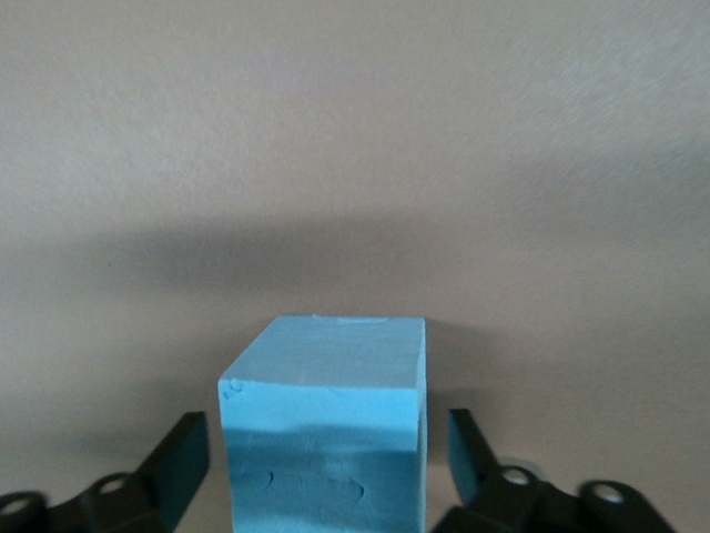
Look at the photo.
To line the gripper up with the blue block near (x=324, y=396) in its own frame, it must move 28 mm up.
The distance between the camera and the blue block near (x=324, y=396) comes out to 122 mm.
